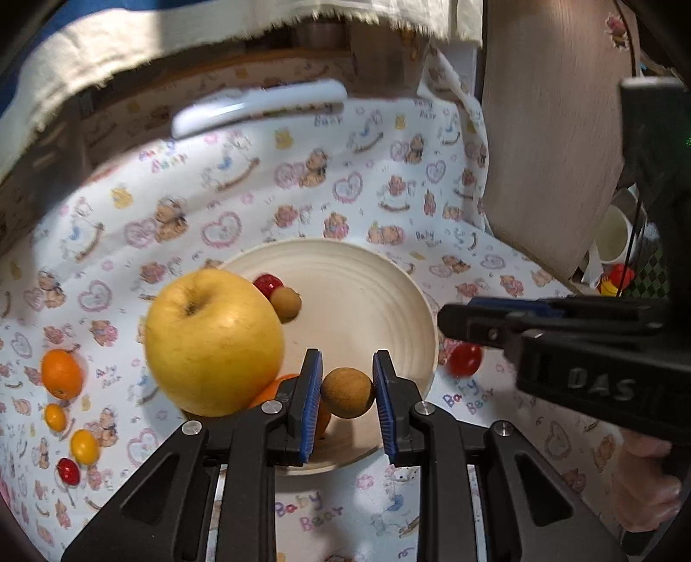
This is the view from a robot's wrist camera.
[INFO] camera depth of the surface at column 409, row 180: 28.4 cm
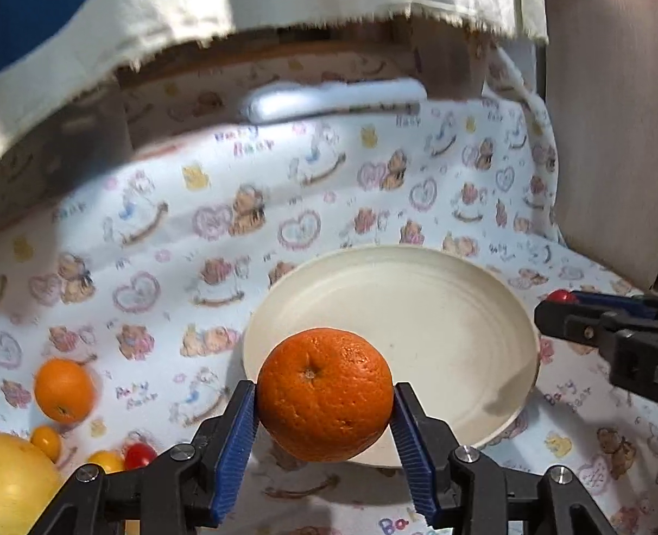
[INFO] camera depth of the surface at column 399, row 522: 12.7 cm
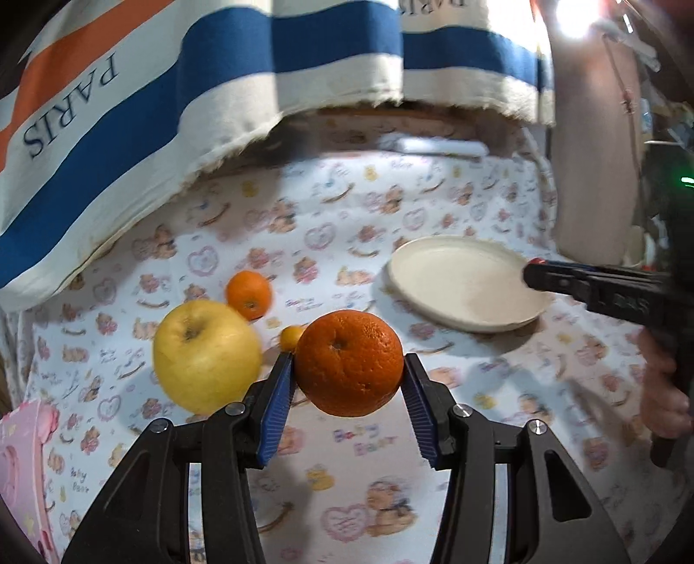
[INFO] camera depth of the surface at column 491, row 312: 25.2 cm
